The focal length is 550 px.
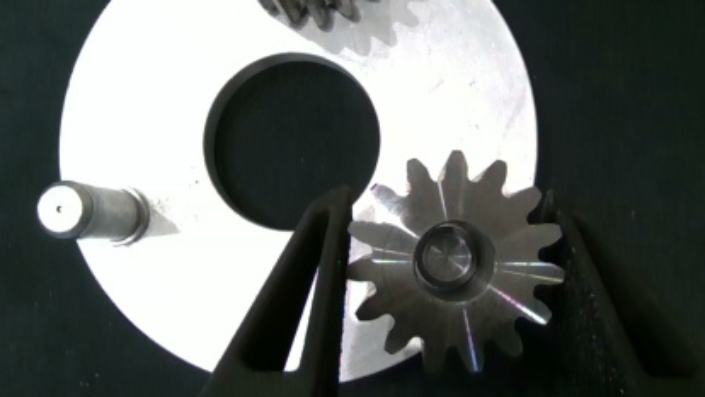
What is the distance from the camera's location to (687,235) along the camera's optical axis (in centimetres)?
15.0

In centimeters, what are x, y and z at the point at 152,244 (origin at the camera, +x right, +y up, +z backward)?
(-5.7, -1.4, -16.4)

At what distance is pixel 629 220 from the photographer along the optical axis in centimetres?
15.3

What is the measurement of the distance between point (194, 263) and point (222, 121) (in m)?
0.043

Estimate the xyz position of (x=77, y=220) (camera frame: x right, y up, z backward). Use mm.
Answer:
(-66, -6, -138)

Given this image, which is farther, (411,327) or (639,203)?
(639,203)

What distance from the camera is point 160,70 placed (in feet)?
0.554

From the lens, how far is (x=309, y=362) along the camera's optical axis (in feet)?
0.251

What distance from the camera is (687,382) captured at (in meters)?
0.071

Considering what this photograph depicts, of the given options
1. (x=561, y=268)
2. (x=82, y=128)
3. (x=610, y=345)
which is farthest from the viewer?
(x=82, y=128)

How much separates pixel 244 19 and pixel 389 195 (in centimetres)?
8.6

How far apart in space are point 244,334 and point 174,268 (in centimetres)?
8.8

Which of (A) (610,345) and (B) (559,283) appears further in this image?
(B) (559,283)

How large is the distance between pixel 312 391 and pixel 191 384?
0.106 m

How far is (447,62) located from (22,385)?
15.9cm

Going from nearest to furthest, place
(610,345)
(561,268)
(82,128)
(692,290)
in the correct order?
(610,345) → (561,268) → (692,290) → (82,128)

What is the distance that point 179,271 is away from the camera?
162mm

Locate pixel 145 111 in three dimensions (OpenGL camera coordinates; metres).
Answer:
(-0.060, 0.025, -0.168)

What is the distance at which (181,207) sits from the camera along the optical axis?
0.164 meters

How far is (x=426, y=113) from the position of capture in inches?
6.19

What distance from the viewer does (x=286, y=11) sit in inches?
6.05

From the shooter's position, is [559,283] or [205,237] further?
[205,237]

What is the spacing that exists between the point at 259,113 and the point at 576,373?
116mm
